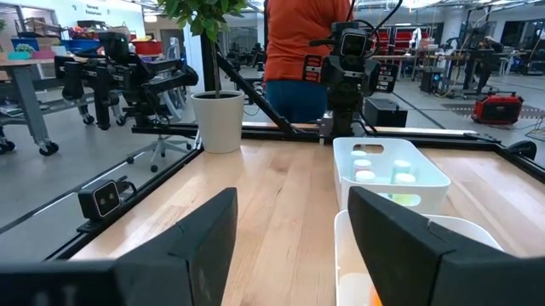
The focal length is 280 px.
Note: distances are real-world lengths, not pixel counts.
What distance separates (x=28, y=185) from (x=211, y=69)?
2415 millimetres

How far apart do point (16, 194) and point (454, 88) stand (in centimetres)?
632.9

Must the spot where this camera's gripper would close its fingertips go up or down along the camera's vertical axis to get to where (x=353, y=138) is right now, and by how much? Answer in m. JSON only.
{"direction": "up", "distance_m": 0.045}

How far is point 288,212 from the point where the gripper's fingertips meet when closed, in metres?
0.331

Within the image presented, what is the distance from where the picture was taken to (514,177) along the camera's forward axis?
0.538m

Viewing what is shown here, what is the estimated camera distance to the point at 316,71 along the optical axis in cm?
58.1

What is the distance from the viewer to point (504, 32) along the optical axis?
482.1 centimetres

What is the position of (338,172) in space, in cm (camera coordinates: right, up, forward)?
(10.3, -3.0, 42.6)

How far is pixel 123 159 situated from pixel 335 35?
8.816 ft

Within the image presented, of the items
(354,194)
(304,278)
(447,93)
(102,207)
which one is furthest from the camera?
(447,93)

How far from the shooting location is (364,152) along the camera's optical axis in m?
0.537

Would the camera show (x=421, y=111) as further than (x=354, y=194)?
Yes

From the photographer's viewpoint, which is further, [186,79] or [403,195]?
[186,79]

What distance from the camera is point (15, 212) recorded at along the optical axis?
1.842 metres

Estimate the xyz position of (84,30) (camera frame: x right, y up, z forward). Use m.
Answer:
(-2.399, 1.576, 3.482)

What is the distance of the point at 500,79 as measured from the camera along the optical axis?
5.303m

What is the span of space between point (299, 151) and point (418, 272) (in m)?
0.630

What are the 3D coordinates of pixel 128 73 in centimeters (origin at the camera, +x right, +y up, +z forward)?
(-39.8, 22.0, 75.5)

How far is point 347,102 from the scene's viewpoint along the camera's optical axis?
697mm

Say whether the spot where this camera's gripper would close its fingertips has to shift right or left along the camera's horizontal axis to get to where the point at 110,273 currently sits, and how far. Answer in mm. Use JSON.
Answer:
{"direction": "left", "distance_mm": 31}

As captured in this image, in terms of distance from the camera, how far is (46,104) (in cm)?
302.0

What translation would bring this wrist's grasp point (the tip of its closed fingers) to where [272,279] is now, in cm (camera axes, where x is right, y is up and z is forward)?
(-1.0, -12.3, 19.7)

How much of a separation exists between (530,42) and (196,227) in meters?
6.852

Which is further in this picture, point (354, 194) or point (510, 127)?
point (510, 127)

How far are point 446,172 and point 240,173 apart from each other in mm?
426

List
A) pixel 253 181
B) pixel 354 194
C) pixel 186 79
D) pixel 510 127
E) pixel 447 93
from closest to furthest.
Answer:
pixel 354 194, pixel 253 181, pixel 186 79, pixel 510 127, pixel 447 93

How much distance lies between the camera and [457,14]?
15.806 feet
